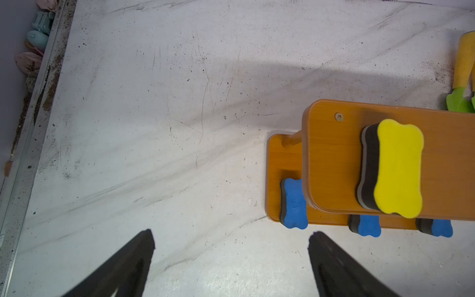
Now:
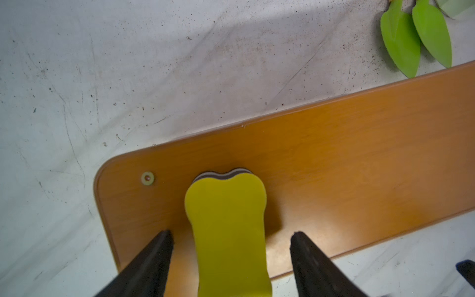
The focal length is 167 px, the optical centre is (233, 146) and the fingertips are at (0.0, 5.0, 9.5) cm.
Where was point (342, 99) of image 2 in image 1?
[457, 114]
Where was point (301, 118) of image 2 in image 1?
[431, 115]
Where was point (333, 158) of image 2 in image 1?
[450, 147]
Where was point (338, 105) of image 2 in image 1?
[456, 116]
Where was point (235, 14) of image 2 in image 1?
[337, 63]
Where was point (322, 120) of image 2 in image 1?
[445, 121]
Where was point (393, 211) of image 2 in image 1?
out of view
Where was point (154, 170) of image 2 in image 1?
[343, 114]
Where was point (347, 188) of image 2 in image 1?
[459, 171]
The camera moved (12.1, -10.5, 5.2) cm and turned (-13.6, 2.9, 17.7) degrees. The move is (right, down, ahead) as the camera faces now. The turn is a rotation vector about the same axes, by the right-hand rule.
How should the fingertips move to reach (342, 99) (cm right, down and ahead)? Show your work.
Same point in image 1: (457, 114)
Lens distortion: small
With the camera's turn undone = (457, 114) rotated by (13.6, -2.9, -17.7) degrees = (434, 2)
Disparity in y = 2 − 99 = -97 px
Pixels from centre = 2 − 146 = -144 px
Depth = (focal length × move down − pixels from centre × move ahead) / disparity = (167 × (-10.5) − (-144) × 5.2) / (-97) = (-1753.5 − (-748.8)) / (-97) = -1004.7 / (-97) = 10.4 cm
Right of the camera ≈ 6.8 cm
Down from the camera ≈ -2.7 cm
Offset = (right, down, depth) − fingertips = (6.8, -2.7, 10.4) − (0.0, 5.0, 9.5) = (6.8, -7.7, 0.9) cm
Is that point where the fingertips would close? no
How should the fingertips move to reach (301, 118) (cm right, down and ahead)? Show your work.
Same point in image 1: (431, 115)
Lens distortion: small
With the camera's turn undone = (431, 115) rotated by (13.6, -2.9, -17.7) degrees = (408, 11)
Disparity in x = 408 − 301 = 107 px
Pixels from centre = 408 − 233 = 175 px
Depth = (focal length × move right − pixels from centre × move ahead) / disparity = (167 × 12.1 − 175 × 5.2) / 107 = (2020.7 − 910) / 107 = 1110.7 / 107 = 10.4 cm
Right of the camera = (x − centre x) × depth / focal length = (301 − 233) × 10.4 / 167 = 4.2 cm
Down from the camera = (y − centre y) × depth / focal length = (118 − 146) × 10.4 / 167 = -1.7 cm
Offset = (right, down, depth) − fingertips = (4.2, -1.7, 10.4) − (0.0, 5.0, 9.5) = (4.2, -6.7, 0.9) cm
Is that point where the fingertips would close? no
